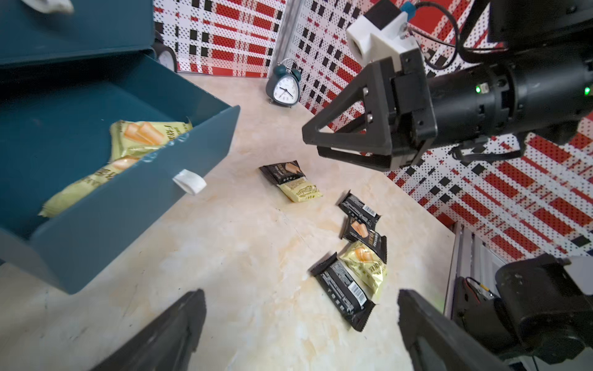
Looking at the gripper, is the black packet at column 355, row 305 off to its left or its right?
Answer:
right
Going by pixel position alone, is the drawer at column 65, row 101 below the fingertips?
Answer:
no
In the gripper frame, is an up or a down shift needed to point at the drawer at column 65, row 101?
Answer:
up
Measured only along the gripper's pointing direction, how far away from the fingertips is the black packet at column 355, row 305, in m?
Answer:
0.111 m
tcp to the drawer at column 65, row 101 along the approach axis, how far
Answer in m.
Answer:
0.161 m
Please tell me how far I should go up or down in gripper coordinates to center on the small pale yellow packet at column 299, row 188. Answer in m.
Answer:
0.080 m down
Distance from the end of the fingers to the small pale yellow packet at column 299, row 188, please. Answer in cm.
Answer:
26.2 cm
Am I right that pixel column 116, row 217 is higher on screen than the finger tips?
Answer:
yes
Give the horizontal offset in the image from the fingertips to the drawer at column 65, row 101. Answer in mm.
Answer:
238 mm left
